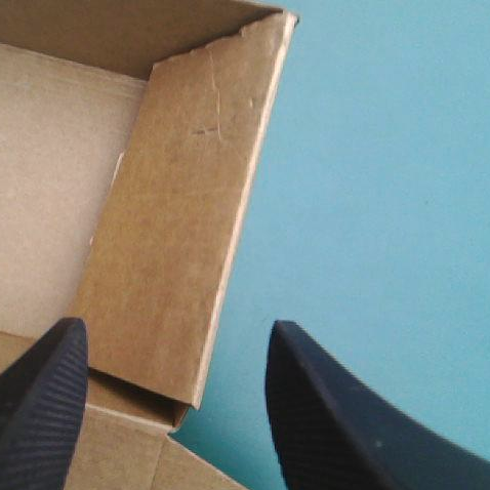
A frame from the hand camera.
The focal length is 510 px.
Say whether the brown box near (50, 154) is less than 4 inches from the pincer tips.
no

